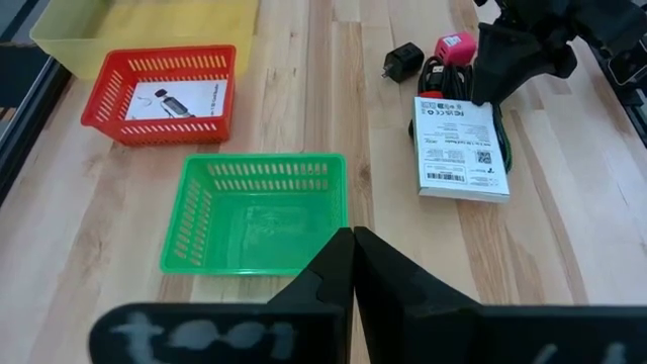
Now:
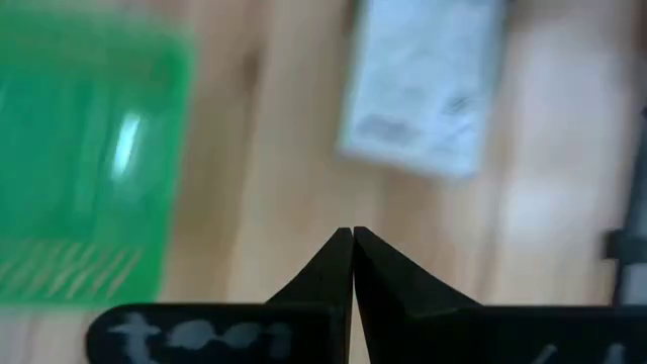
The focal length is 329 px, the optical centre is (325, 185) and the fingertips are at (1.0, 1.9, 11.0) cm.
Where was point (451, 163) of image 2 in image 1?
[493, 190]
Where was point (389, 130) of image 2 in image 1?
[447, 176]
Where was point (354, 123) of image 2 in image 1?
[424, 176]
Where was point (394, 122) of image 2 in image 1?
[449, 172]
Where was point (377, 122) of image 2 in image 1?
[438, 173]
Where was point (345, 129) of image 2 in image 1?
[419, 182]
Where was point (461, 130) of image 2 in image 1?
[491, 172]
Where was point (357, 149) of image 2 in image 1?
[430, 190]
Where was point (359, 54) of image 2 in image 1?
[417, 140]
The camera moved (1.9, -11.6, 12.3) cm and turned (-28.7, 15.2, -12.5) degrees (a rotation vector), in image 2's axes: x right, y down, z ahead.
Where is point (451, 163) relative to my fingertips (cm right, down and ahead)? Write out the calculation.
Match in image 1: (493, 190)
Lens distortion: small
Without the rotation = (493, 190) rotated by (28.7, -15.2, 12.5) degrees = (417, 50)
Shift in y = 50 - 163 = -113 px
Pixels from centre = 50 - 185 = -135 px
Depth = (focal length * move down - pixels from centre * move ahead) / shift = (329 * (-11.6) - (-135) * 12.3) / (-113) = (-3816.4 - (-1660.5)) / (-113) = -2155.9 / (-113) = 19.1 cm
Right of the camera = (x - centre x) * depth / focal length = (451 - 325) * 19.1 / 329 = 7.3 cm
Down from the camera = (y - centre y) * depth / focal length = (163 - 185) * 19.1 / 329 = -1.3 cm
From the fingertips = (right, down, depth) - fingertips = (7.3, -1.3, 19.1) - (1.0, 1.9, 11.0) = (6.3, -3.2, 8.1) cm
Is that point where the fingertips would close? no
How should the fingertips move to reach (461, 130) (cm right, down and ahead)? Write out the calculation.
Match in image 1: (491, 172)
Lens distortion: small
Without the rotation = (491, 172) rotated by (28.7, -15.2, 12.5) degrees = (422, 30)
Shift in y = 30 - 130 = -100 px
Pixels from centre = 30 - 185 = -155 px
Depth = (focal length * move down - pixels from centre * move ahead) / shift = (329 * (-11.6) - (-155) * 12.3) / (-100) = (-3816.4 - (-1906.5)) / (-100) = -1909.9 / (-100) = 19.1 cm
Right of the camera = (x - centre x) * depth / focal length = (461 - 325) * 19.1 / 329 = 7.9 cm
Down from the camera = (y - centre y) * depth / focal length = (130 - 185) * 19.1 / 329 = -3.2 cm
From the fingertips = (right, down, depth) - fingertips = (7.9, -3.2, 19.1) - (1.0, 1.9, 11.0) = (6.9, -5.1, 8.1) cm
Is that point where the fingertips would close? no
